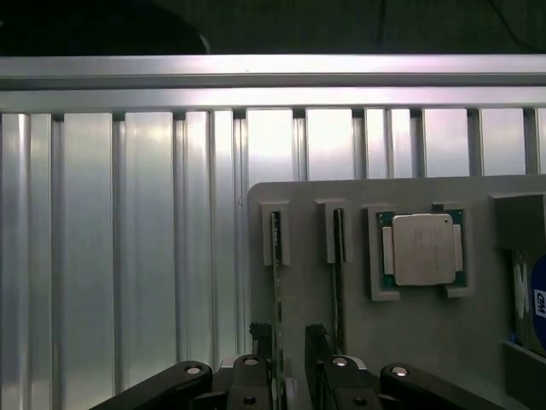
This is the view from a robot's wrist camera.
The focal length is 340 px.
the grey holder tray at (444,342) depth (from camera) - 21.4 cm.
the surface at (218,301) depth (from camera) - 21.8 cm.
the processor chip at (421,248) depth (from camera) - 20.2 cm.
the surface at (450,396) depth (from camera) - 8.6 cm.
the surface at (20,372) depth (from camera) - 21.2 cm.
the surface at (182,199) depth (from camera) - 22.1 cm.
